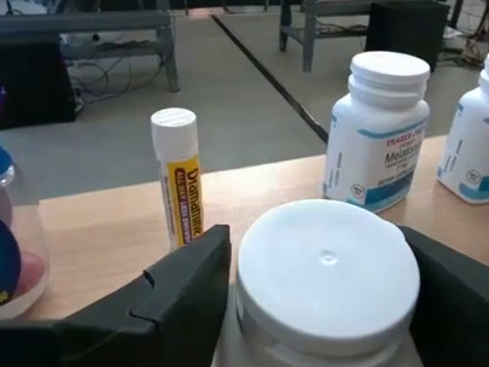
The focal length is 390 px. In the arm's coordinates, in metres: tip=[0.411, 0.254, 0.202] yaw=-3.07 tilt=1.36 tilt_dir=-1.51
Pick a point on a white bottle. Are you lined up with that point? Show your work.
White bottle: pixel (327, 289)
Spot straight below the gripper: (318, 245)
Gap right in the picture ≈ -0.002 m
Gap up in the picture ≈ -0.030 m
Picture right, in the arm's axes = (cos(yaw), sin(yaw)) = (cos(-3.07), sin(-3.07)) = (-0.997, -0.072)
Picture up, in the arm's axes = (-sin(yaw), cos(yaw)) = (0.072, -0.997)
Move = gap right × picture right + gap up × picture up = -0.002 × (-0.997, -0.072) + (-0.030) × (0.072, -0.997) = (0.000, 0.030) m
Target = tip + move = (0.411, 0.254) + (0.000, 0.030) = (0.411, 0.284) m
Distance to move = √(0.000² + 0.030²) = 0.030 m
Lined up (within 0.02 m)? 0.030 ≥ 0.02, so no
